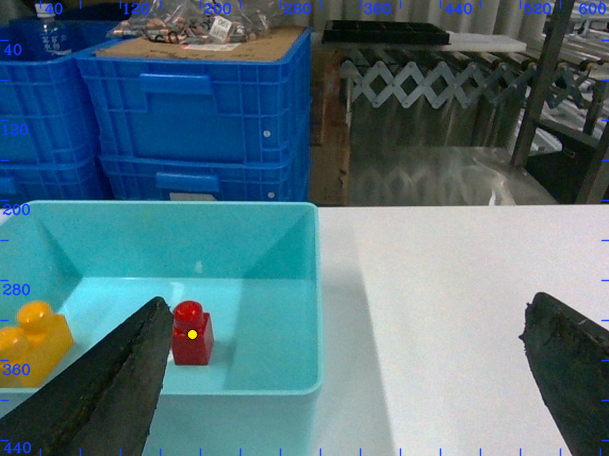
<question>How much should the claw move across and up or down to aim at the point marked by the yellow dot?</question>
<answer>left by 11.1cm, down by 20.7cm</answer>
